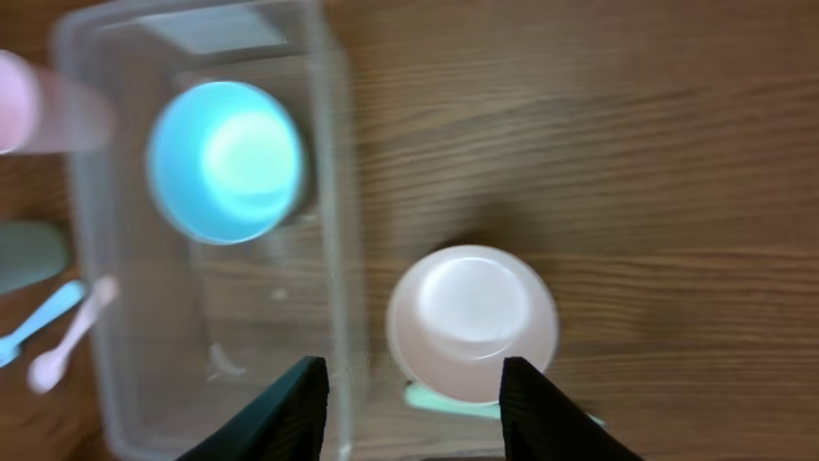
1. Looking at this frame, how far are the fingertips from the container seen at (223, 311) (cm)? Roughly is fine.
It's 34 cm.
